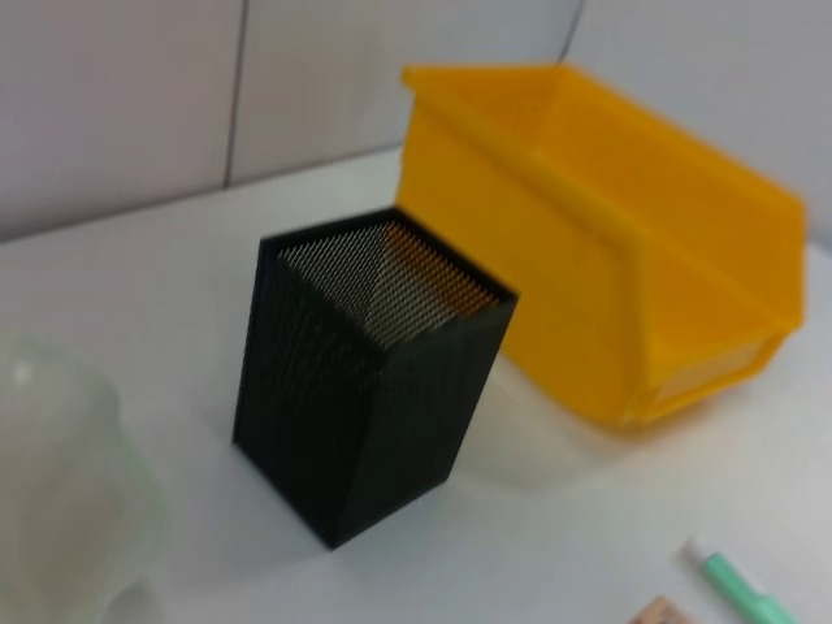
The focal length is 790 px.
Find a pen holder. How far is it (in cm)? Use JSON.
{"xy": [364, 417], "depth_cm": 27.5}
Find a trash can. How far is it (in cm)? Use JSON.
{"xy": [611, 259], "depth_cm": 36.5}
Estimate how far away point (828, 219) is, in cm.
70.6
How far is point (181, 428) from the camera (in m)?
0.35
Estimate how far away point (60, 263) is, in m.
0.42
